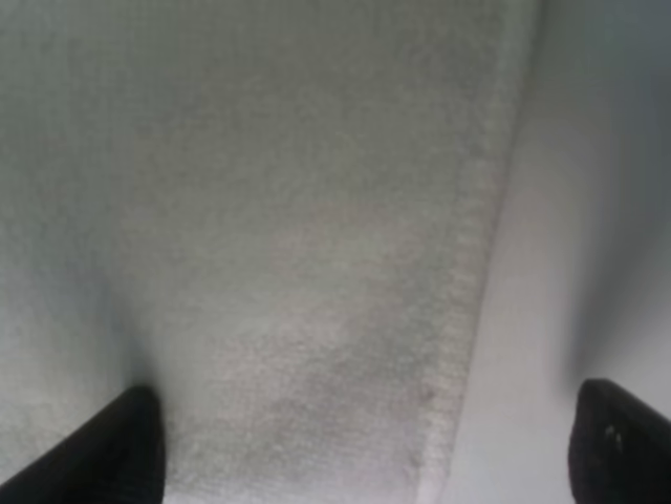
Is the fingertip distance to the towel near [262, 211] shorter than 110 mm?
Yes

